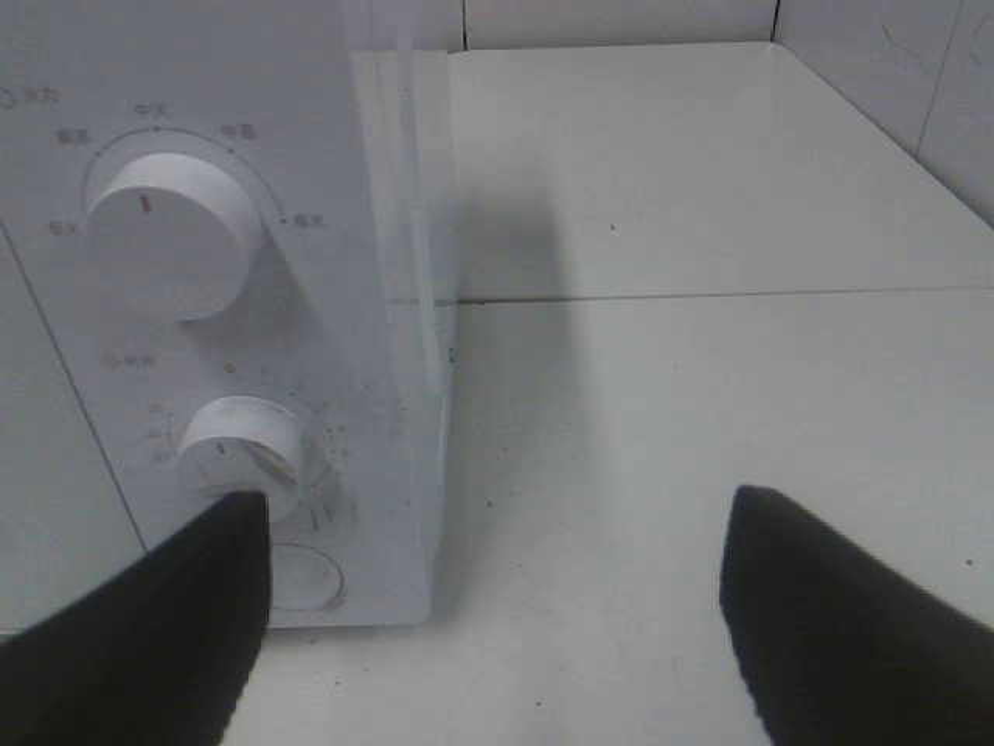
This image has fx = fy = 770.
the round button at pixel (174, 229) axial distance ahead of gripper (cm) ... 7.5
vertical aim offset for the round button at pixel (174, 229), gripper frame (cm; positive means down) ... -3.3
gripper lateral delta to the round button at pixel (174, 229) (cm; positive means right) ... -7.2
